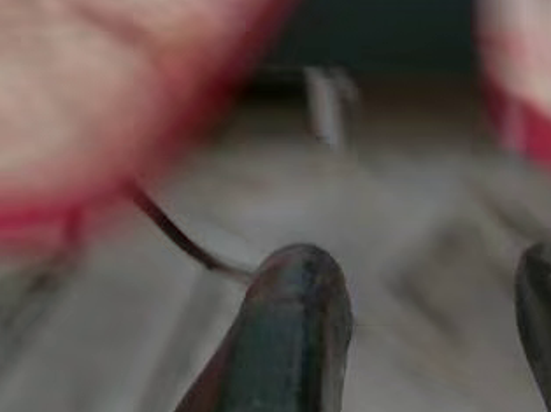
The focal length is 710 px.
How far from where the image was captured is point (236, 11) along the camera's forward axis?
0.284 m

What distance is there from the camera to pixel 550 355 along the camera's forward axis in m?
0.086

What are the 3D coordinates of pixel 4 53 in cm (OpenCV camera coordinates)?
(-9.8, -5.6, 27.3)

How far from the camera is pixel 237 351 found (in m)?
0.070

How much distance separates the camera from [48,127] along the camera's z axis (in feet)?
0.716

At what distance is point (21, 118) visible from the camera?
226 millimetres

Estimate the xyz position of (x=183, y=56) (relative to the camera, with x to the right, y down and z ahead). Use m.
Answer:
(-0.031, -0.051, 0.251)

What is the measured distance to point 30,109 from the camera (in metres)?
0.230

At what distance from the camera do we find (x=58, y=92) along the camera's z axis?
0.783 ft

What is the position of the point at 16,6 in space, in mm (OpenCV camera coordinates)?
(-110, -85, 319)

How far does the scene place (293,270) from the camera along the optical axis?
0.279ft

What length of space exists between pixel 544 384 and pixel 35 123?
0.175 metres

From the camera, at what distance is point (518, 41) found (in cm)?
22.3
